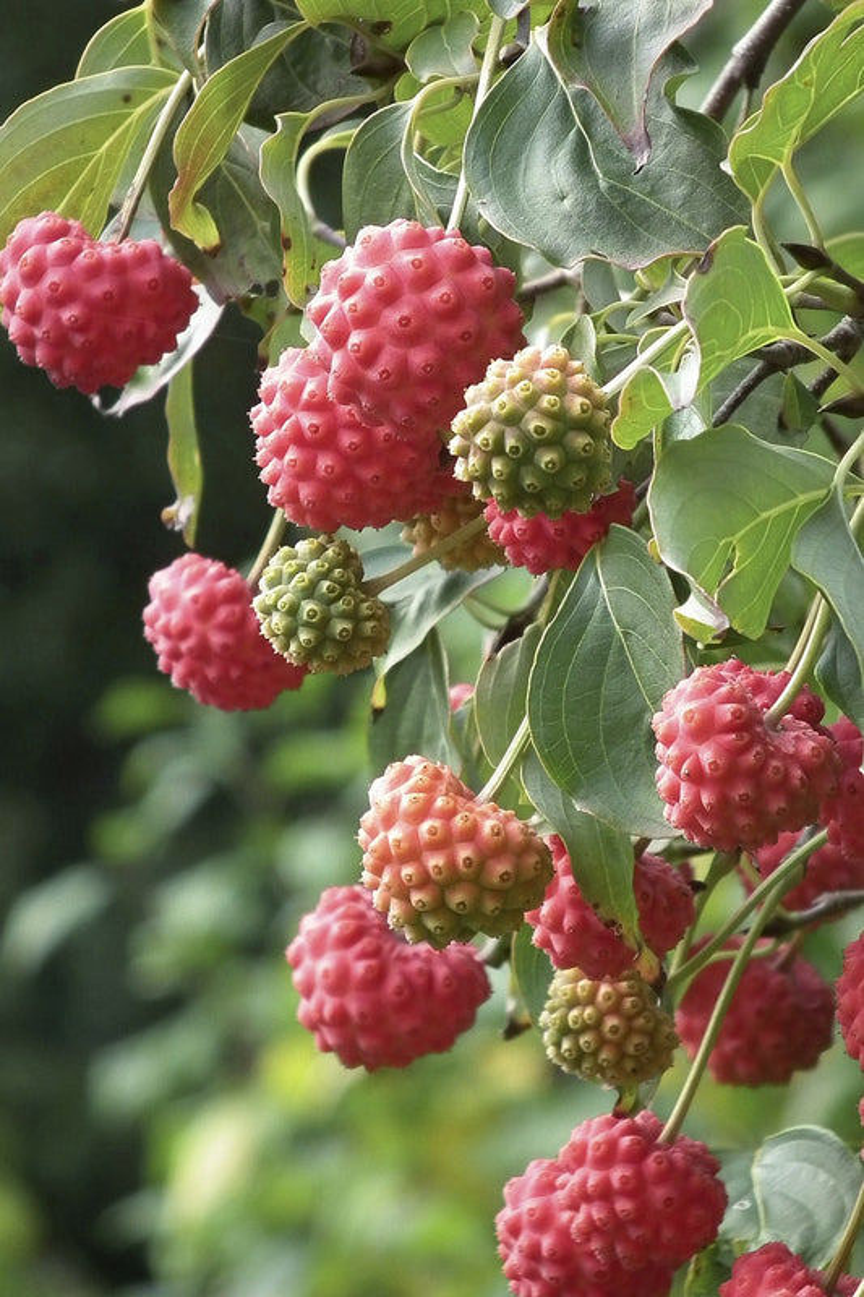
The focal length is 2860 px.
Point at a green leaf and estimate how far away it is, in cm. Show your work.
Position in the image: (607, 683)
Endpoints: (600, 816), (616, 527)
Size in the image = sqrt((616 - 600)^2 + (816 - 527)^2) = 289 px
True size ≈ 3.2 cm
Depth = focal length * true size / size in the image = 2860 * 3.2 / 289 = 31.7 cm
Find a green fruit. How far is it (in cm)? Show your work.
Position in the image: (535, 435)
Endpoints: (524, 347), (548, 516)
Size in the image = sqrt((548 - 524)^2 + (516 - 347)^2) = 171 px
True size ≈ 1.8 cm
Depth = focal length * true size / size in the image = 2860 * 1.8 / 171 = 30.1 cm
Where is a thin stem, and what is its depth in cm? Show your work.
Position in the image: (718, 1017)
Endpoints: (667, 1140), (774, 874)
Size in the image = sqrt((774 - 667)^2 + (1140 - 874)^2) = 287 px
True size ≈ 3.6 cm
Depth = focal length * true size / size in the image = 2860 * 3.6 / 287 = 35.9 cm
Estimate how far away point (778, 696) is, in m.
0.306
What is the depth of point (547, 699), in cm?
31.4
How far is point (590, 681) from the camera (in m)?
0.315
